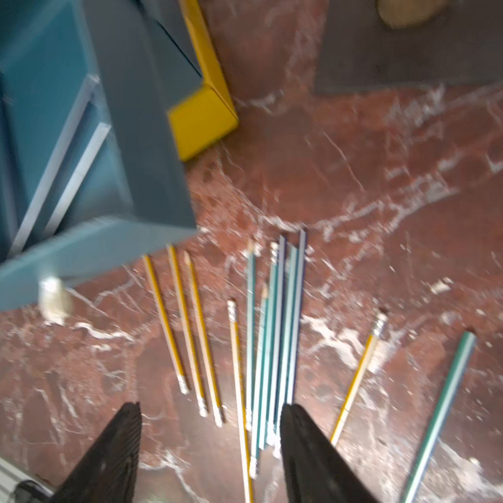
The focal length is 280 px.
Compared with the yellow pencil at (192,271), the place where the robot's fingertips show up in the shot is lower.
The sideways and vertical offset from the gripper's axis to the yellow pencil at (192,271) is 23 millimeters to the left and 77 millimeters down.
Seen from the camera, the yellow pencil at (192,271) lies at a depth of 329 millimeters.
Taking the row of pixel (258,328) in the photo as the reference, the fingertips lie below it.
